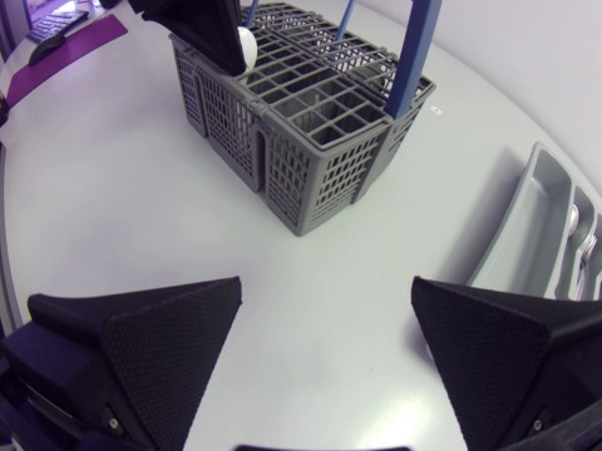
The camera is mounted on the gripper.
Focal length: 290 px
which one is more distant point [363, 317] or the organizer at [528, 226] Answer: The organizer at [528, 226]
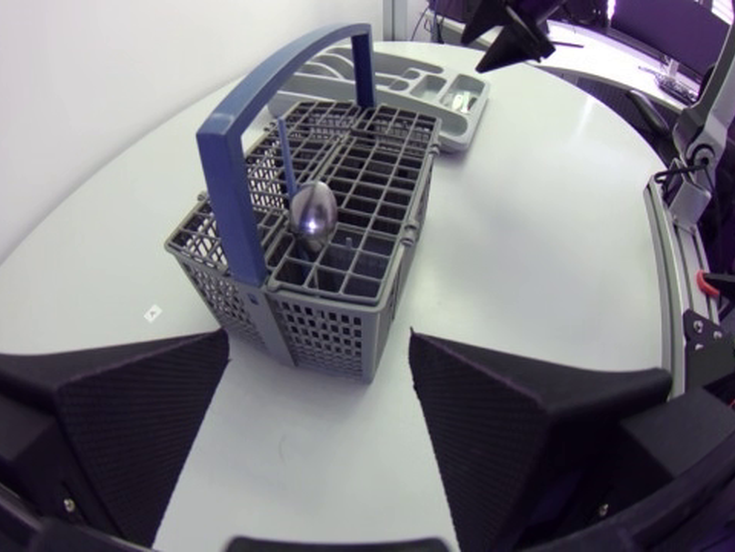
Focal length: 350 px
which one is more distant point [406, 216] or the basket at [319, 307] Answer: Point [406, 216]
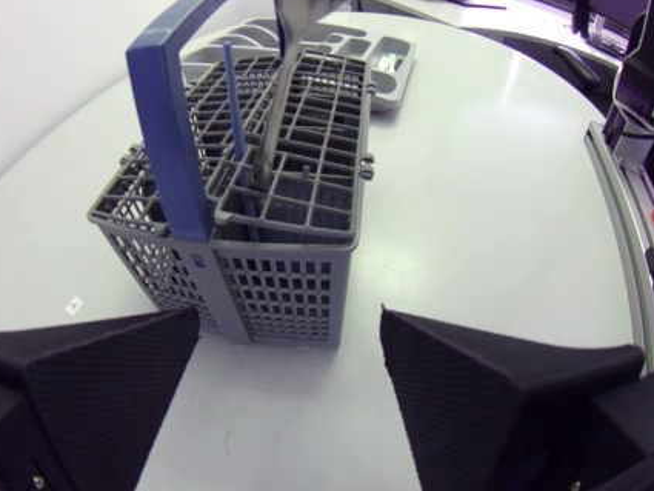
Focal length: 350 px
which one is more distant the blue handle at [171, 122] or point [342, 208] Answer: Point [342, 208]
